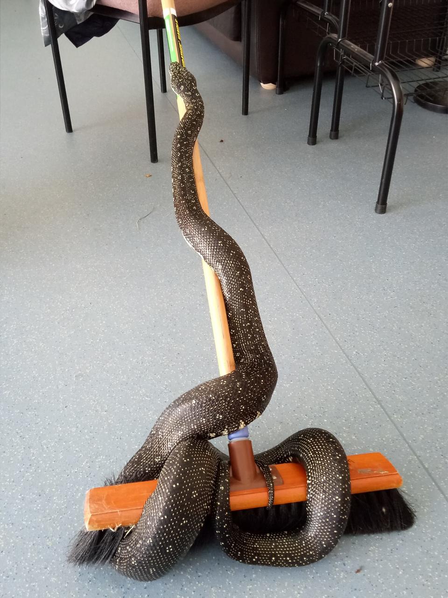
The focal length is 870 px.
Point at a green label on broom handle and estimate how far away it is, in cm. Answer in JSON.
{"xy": [174, 37], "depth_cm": 158.0}
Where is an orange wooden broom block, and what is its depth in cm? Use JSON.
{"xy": [290, 491], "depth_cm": 113.3}
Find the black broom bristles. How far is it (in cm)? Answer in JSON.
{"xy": [266, 521], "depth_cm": 115.3}
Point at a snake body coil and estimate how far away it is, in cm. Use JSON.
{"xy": [220, 418], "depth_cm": 110.0}
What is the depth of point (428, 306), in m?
1.630
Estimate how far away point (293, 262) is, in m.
1.788
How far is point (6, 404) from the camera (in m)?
1.413
